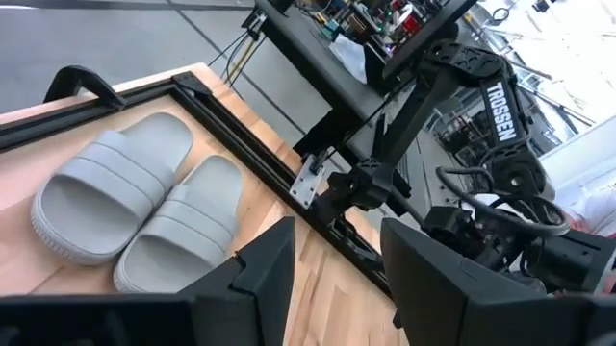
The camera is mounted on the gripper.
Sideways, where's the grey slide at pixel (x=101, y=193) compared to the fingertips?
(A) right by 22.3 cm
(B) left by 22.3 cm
(B)
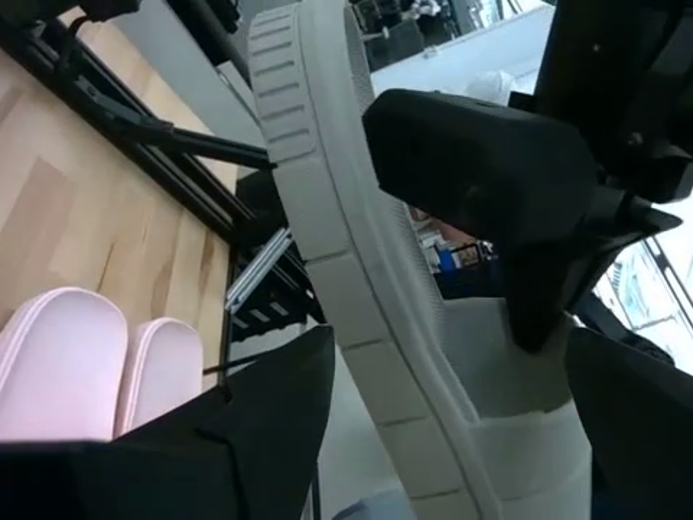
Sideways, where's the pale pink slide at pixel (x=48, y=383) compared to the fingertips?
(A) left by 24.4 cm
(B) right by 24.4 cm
(A)
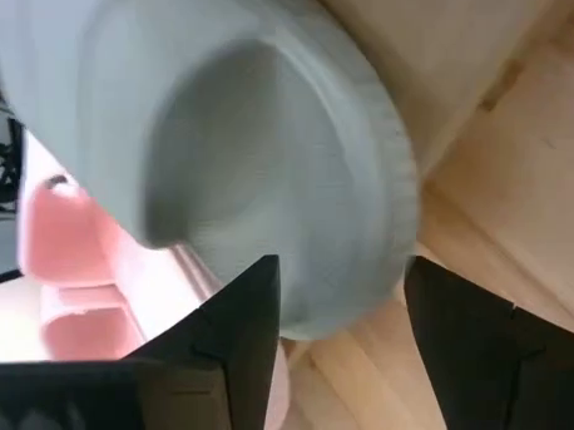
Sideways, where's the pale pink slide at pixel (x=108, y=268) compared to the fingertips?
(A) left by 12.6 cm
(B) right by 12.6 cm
(A)
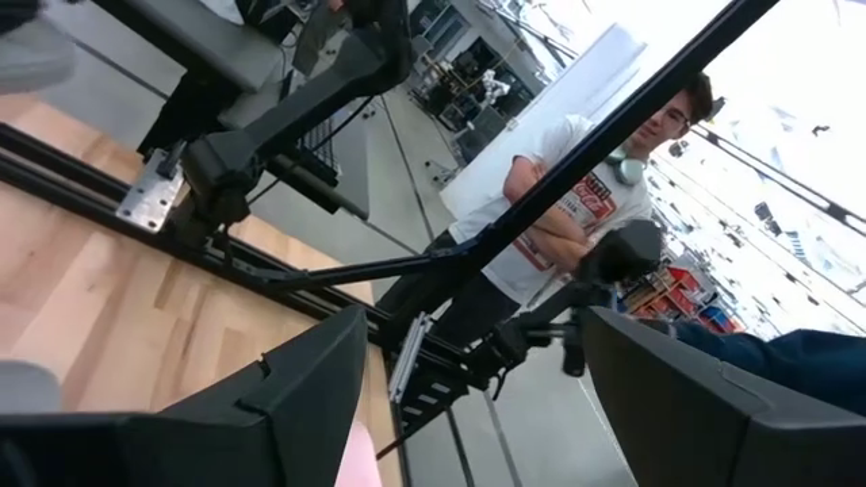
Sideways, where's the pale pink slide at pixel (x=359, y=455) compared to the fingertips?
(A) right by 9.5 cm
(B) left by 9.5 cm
(B)
